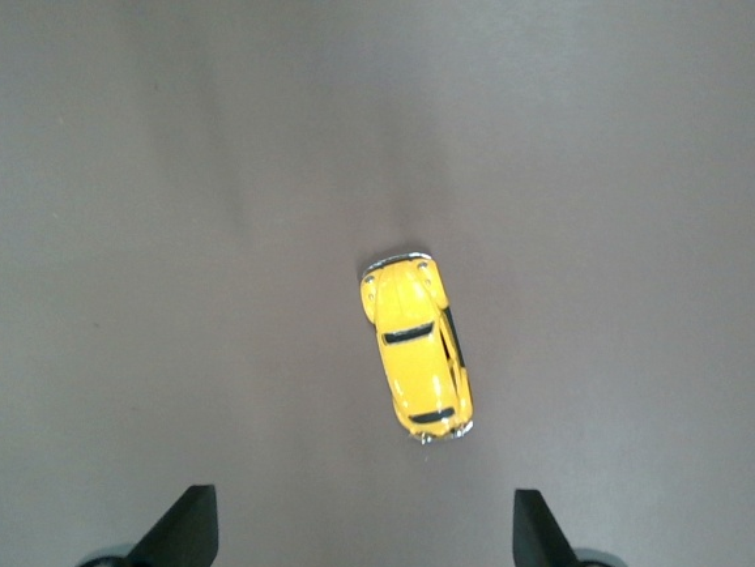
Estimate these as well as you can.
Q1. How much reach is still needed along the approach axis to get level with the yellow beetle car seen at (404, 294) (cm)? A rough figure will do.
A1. 12 centimetres

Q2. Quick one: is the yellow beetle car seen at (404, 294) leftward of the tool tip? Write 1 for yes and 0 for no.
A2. 0

